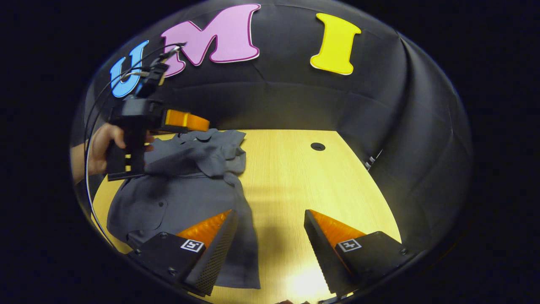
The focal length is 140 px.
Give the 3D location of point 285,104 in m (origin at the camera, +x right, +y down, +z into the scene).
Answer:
(0.050, -0.200, 0.442)

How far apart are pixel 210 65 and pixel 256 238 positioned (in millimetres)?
506

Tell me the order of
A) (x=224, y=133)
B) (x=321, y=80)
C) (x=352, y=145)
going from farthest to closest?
(x=352, y=145) > (x=224, y=133) > (x=321, y=80)

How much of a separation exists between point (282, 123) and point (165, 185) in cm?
47.3

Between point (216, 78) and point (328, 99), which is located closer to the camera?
point (216, 78)

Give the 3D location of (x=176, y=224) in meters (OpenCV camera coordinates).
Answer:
(-0.200, 0.166, 0.195)

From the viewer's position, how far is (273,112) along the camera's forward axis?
469mm

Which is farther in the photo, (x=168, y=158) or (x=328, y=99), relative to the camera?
(x=328, y=99)

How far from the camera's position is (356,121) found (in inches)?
18.60

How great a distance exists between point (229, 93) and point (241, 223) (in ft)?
1.386

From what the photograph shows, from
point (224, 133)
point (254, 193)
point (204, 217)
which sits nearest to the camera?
point (204, 217)

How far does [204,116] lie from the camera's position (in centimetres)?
46.8

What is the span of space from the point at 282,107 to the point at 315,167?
26.5 centimetres

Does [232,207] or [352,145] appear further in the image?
[352,145]

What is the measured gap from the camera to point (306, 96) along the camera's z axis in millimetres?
410

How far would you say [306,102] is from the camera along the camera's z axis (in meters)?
0.431

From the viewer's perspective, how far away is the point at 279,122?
0.513m

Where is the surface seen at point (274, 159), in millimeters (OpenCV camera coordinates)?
(9, 15, 387)

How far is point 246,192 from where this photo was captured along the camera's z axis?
289 mm

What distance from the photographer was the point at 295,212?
244 mm

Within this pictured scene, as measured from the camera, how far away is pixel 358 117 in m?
0.454

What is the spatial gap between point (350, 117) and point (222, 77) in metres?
0.506

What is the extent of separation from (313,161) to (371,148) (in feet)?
1.310
